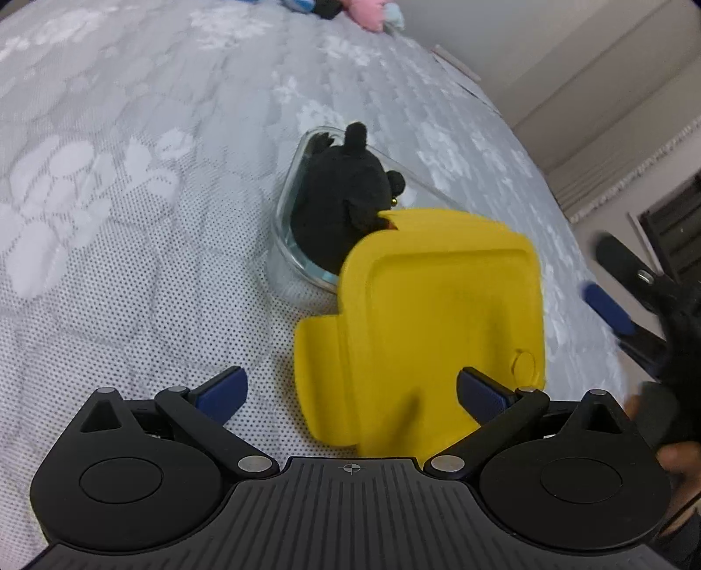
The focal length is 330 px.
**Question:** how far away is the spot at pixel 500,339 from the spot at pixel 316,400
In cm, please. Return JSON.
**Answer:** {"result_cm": 11.2}

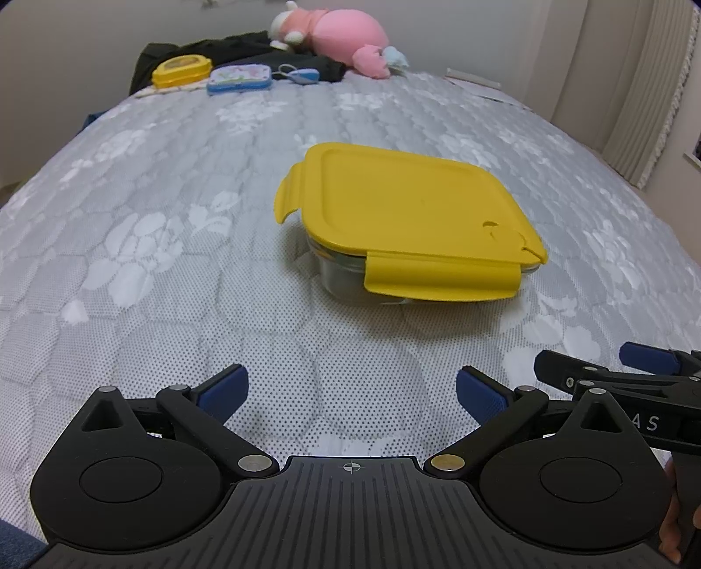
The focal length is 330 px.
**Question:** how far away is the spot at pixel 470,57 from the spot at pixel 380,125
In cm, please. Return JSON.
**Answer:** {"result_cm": 100.1}

